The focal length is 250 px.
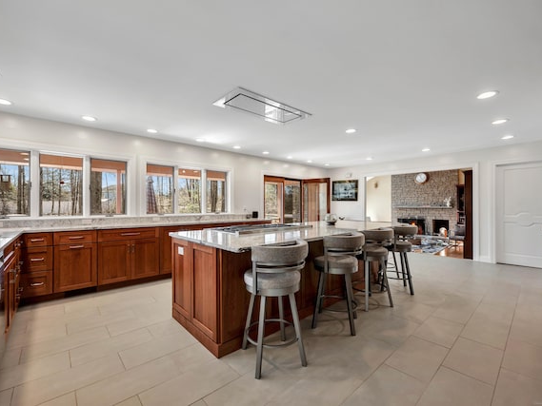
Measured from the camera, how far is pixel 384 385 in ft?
5.71

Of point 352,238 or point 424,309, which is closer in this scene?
point 352,238

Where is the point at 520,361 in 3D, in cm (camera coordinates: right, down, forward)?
(193, 124, 203)

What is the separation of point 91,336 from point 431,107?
14.9 ft

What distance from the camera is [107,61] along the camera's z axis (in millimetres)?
2092

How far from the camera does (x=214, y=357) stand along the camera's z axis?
80.1 inches

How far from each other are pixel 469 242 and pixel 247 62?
6.23 metres

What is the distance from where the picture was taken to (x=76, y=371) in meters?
1.82

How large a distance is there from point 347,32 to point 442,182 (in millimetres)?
9384

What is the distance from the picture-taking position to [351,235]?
2587 millimetres

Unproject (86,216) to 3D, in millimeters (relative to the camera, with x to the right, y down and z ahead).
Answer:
(-2910, 210, 3862)

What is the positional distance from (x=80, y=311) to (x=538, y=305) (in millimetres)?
5439

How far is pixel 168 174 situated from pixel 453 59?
4494 mm

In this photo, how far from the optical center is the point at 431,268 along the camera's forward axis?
16.2 feet

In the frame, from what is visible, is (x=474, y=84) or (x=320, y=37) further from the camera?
(x=474, y=84)

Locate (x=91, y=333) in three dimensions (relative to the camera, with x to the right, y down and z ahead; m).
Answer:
(-1.73, 1.26, 2.37)

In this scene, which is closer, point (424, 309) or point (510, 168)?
point (424, 309)

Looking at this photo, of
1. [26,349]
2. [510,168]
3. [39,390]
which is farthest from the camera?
[510,168]

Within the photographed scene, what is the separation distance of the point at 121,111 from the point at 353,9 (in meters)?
2.98

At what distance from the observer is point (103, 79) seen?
2.39 metres

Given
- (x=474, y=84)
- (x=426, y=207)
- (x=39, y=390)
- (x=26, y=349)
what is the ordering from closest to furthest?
(x=39, y=390), (x=26, y=349), (x=474, y=84), (x=426, y=207)

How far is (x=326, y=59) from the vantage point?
84.3 inches

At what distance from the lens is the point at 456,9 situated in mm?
1612
